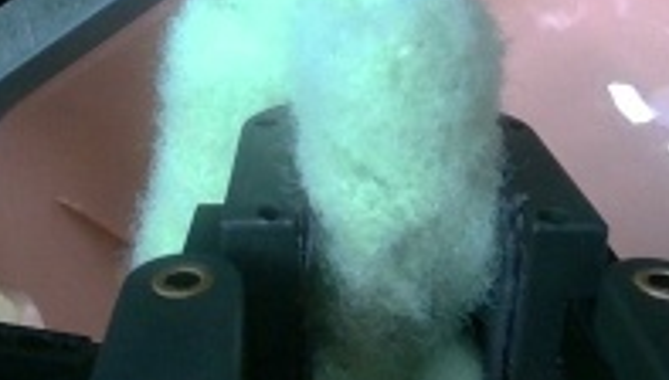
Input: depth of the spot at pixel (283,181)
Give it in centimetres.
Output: Looks like 8.3 centimetres.
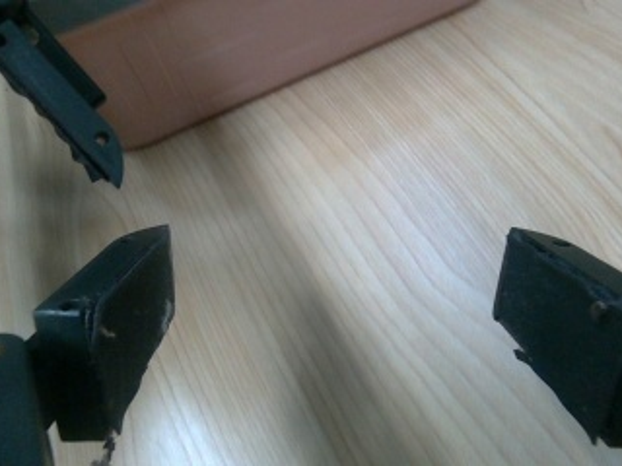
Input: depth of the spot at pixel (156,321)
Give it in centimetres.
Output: Looks like 8.4 centimetres.
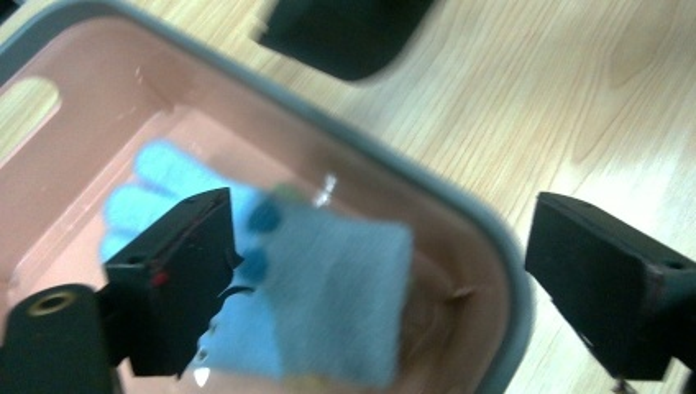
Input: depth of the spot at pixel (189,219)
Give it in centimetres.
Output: Looks like 7.8 centimetres.
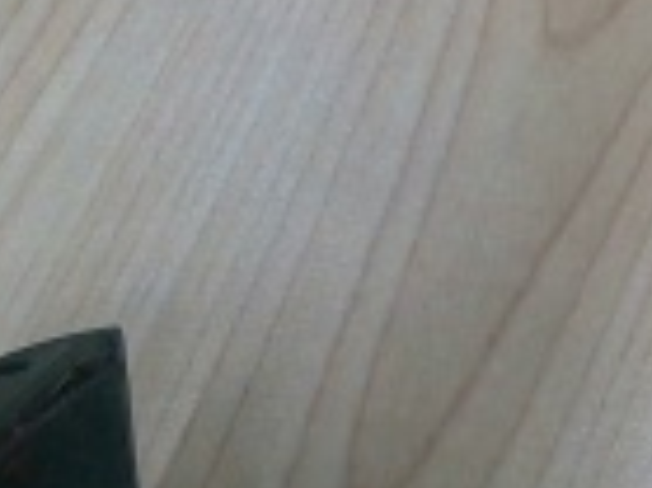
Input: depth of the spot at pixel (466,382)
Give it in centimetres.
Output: Looks like 10.2 centimetres.
